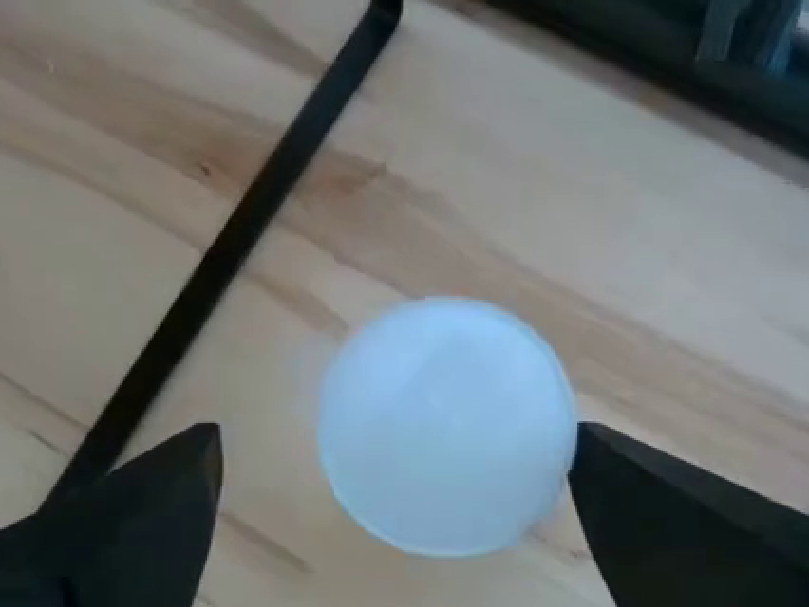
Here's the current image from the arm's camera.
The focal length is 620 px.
In a straight line, how far is the white cap @ column 447, row 425 from the fingertips? I need it in inches. Leave out the unit.
0.4
